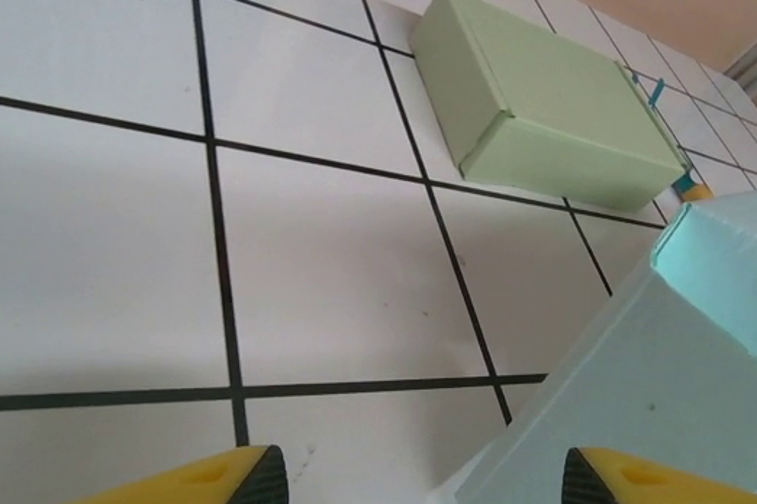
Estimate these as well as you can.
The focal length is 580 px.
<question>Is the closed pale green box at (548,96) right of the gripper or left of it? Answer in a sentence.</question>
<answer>Aligning the TCP with the closed pale green box at (548,96) requires a shift to the right.</answer>
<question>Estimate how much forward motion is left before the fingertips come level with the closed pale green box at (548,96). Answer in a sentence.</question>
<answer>The closed pale green box at (548,96) lies ahead of the gripper tips, along the gripper axis, by 237 millimeters.</answer>
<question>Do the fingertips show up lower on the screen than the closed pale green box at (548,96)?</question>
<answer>Yes.</answer>
